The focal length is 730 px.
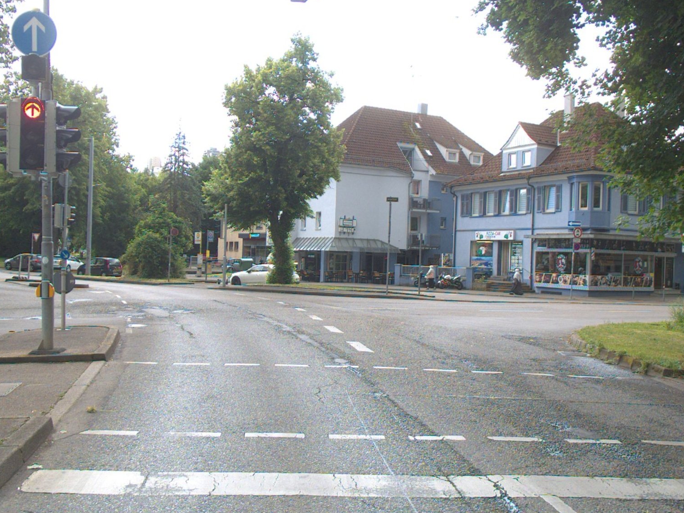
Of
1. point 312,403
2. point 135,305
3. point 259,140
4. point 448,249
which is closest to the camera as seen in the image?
point 312,403

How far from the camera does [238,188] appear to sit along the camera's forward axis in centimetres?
3713

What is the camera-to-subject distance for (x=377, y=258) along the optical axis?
218ft

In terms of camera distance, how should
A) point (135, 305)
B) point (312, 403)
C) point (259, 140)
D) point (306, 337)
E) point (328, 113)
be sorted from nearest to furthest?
point (312, 403) → point (306, 337) → point (135, 305) → point (259, 140) → point (328, 113)

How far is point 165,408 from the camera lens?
283 inches

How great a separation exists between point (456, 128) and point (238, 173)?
36337 millimetres

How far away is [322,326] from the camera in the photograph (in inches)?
648

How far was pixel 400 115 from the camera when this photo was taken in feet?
214

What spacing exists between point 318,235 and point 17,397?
51565 mm

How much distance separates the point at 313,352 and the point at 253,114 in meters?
27.0

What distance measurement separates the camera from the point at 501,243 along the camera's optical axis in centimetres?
5096

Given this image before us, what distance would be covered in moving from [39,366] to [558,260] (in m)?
40.1

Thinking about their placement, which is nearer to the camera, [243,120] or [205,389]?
[205,389]

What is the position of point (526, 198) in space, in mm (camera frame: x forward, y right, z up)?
(48815, 12226, 3655)

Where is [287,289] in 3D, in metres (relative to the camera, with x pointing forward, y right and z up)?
(33.81, -2.53, -1.46)

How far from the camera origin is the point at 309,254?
67.3 meters

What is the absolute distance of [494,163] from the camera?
5384 cm

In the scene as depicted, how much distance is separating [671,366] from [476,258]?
140 feet

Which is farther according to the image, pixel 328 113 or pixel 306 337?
pixel 328 113

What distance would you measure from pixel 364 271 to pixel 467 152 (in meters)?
16.1

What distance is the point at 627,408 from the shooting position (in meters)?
8.05

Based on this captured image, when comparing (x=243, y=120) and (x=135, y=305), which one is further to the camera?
(x=243, y=120)

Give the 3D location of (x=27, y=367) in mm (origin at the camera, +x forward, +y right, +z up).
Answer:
(9607, -4139, -1392)
